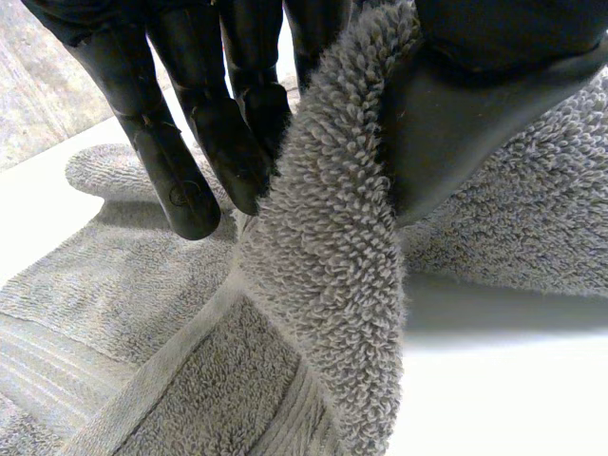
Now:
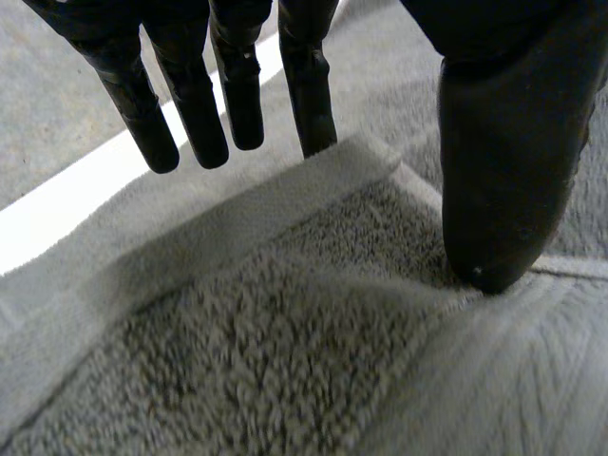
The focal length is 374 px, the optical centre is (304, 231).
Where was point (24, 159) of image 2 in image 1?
out of view
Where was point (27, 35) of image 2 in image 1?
out of view
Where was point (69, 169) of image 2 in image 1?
out of view
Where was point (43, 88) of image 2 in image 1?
out of view
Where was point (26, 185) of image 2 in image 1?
out of view
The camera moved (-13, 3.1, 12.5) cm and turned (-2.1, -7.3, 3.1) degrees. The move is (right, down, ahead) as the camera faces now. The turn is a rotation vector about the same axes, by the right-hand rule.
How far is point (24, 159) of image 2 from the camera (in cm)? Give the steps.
In image 1: out of view, so can't triangulate
Depth ≈ 45.4 cm
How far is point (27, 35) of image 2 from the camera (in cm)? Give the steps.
In image 1: out of view, so can't triangulate
Depth ≈ 43.4 cm
